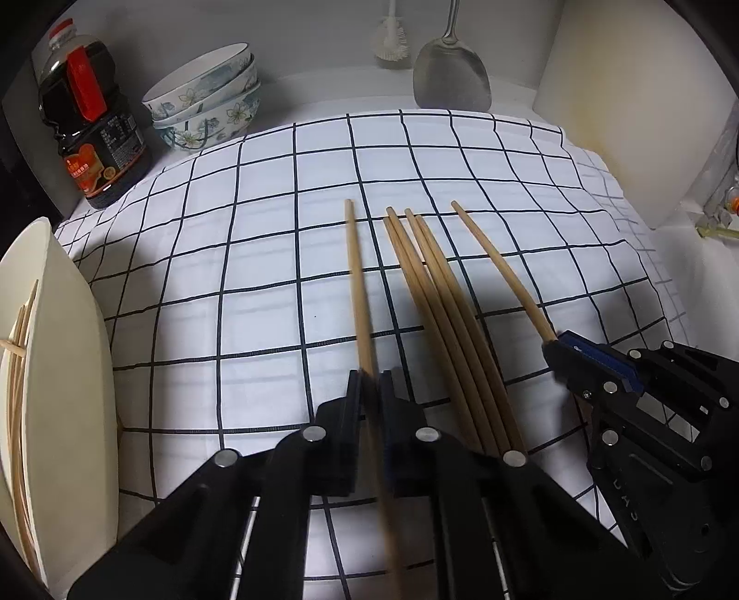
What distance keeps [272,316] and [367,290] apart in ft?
0.17

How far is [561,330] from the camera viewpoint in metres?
0.14

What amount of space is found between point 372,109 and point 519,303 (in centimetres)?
27.1

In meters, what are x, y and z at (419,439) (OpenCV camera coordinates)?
(0.014, 0.038, 0.075)

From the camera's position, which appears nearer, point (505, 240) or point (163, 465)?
point (163, 465)

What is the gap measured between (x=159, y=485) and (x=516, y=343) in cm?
20.7

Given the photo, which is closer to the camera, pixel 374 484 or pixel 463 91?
pixel 374 484

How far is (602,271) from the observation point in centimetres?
16.1

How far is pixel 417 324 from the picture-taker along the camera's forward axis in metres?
0.14

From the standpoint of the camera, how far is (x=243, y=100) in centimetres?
18.5

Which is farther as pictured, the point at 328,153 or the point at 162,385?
the point at 328,153

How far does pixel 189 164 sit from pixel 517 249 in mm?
276

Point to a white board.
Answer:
[614, 116]

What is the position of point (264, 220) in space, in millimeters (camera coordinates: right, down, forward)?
(-71, -59, 175)

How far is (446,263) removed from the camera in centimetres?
15.7

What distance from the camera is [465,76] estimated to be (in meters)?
0.20

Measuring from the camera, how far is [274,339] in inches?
5.41

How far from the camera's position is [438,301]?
5.77 inches
